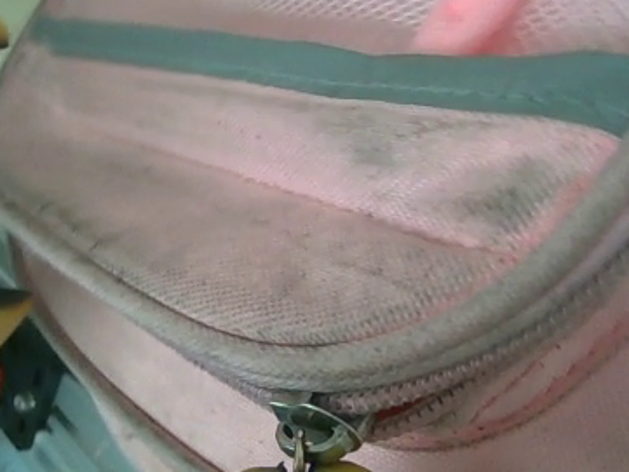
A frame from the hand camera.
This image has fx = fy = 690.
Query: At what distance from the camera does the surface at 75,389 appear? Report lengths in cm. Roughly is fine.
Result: Somewhere near 40 centimeters.
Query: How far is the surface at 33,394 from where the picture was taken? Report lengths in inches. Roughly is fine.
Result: Close to 16 inches.
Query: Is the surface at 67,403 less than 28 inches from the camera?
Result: yep
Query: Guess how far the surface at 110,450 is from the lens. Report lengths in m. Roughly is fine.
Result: The camera is 0.38 meters from the surface at 110,450.
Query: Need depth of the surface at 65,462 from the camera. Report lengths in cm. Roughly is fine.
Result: About 40 centimeters.
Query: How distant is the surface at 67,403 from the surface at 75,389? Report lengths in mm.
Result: They're about 13 millimeters apart.
